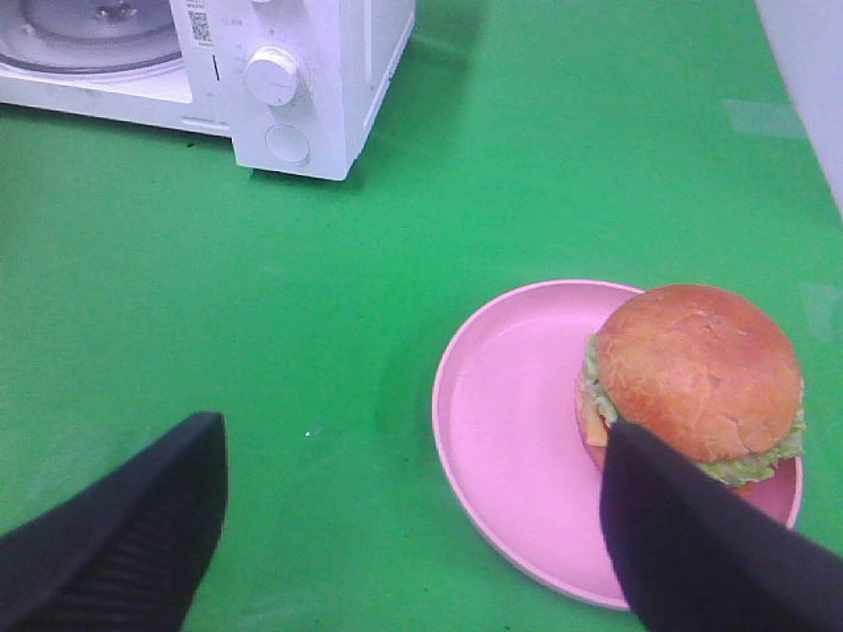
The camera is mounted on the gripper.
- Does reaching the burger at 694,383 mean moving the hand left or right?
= right
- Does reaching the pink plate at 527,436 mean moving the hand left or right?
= right
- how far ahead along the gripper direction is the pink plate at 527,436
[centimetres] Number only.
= 22.5
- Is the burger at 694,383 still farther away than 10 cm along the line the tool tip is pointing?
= Yes
